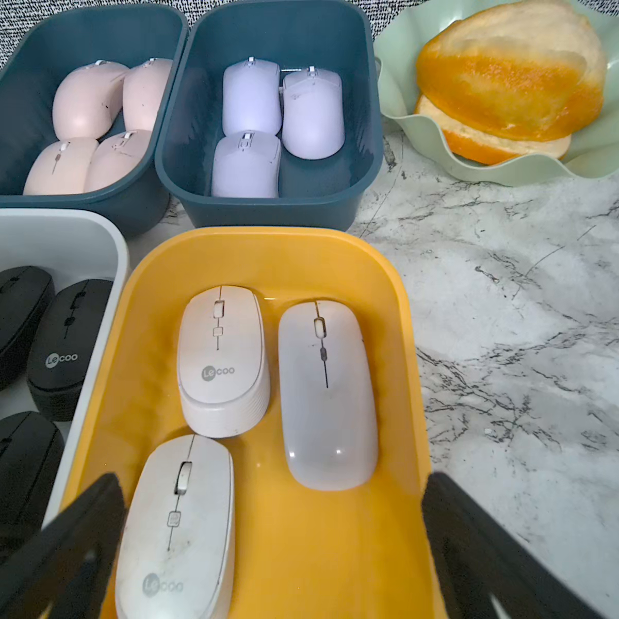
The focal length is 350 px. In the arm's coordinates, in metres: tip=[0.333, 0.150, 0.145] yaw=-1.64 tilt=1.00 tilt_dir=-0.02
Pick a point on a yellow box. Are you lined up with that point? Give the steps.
Yellow box: at (331, 551)
Where the gripper would land if lowered vertically: (294, 511)
Error right in the image ~ 0.020 m
Error up in the image ~ -0.018 m
Image right, in the arm's axes = (cos(yaw), sin(yaw)) = (cos(-1.64), sin(-1.64)) = (-0.069, -0.998)
Image up, in the arm's axes = (-sin(yaw), cos(yaw)) = (0.998, -0.069)
Move = error right * image right + error up * image up = 0.020 * (-0.069, -0.998) + (-0.018) * (0.998, -0.069) = (-0.019, -0.019) m
Goal = tip + move = (0.333, 0.150) + (-0.019, -0.019) = (0.314, 0.131) m
Distance to move = sqrt((-0.019)**2 + (-0.019)**2) = 0.027 m
Lined up (within 0.02 m)? 0.027 >= 0.02, so no
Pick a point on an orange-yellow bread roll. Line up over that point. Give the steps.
Orange-yellow bread roll: at (510, 71)
Where the gripper would land if lowered vertically: (294, 511)
Error right in the image ~ 0.165 m
Error up in the image ~ 0.263 m
Image right, in the arm's axes = (cos(yaw), sin(yaw)) = (cos(-1.64), sin(-1.64)) = (-0.069, -0.998)
Image up, in the arm's axes = (-sin(yaw), cos(yaw)) = (0.998, -0.069)
Move = error right * image right + error up * image up = 0.165 * (-0.069, -0.998) + 0.263 * (0.998, -0.069) = (0.251, -0.183) m
Goal = tip + move = (0.333, 0.150) + (0.251, -0.183) = (0.584, -0.033) m
Distance to move = sqrt(0.251**2 + (-0.183)**2) = 0.311 m
Lined up already (within 0.02 m)? 0.311 >= 0.02, so no
